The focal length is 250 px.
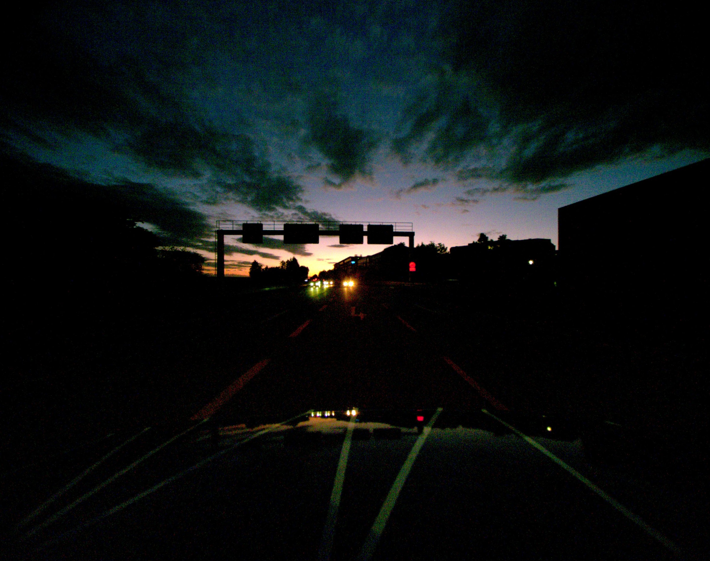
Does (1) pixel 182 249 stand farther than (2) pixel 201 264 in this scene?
No

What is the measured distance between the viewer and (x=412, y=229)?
27.6 m

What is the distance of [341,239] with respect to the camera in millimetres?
28755

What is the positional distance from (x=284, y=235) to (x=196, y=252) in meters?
8.95

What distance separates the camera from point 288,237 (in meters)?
28.6

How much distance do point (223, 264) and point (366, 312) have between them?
2166 centimetres

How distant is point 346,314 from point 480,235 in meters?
59.7

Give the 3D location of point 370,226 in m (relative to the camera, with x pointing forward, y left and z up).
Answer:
(28.28, -1.57, 6.46)

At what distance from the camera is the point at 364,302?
18.4m

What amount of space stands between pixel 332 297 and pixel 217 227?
15.5 metres

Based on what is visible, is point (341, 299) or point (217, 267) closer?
point (341, 299)

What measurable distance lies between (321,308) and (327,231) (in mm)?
14713

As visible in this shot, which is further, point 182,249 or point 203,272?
point 203,272

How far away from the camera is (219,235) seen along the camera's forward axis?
89.6 ft

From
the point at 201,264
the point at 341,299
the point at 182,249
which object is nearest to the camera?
the point at 341,299

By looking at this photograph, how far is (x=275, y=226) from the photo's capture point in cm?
2759

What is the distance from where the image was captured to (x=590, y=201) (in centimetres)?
4427

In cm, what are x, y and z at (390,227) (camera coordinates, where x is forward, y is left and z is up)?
(2902, -401, 648)

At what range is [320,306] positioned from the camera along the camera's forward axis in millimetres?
16435

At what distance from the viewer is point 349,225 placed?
27.9m

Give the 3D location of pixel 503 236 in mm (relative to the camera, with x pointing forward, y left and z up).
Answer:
(45852, -27001, 8580)

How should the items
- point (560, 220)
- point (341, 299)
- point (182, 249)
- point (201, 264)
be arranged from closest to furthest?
point (341, 299), point (182, 249), point (201, 264), point (560, 220)

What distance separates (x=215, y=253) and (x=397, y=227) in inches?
798
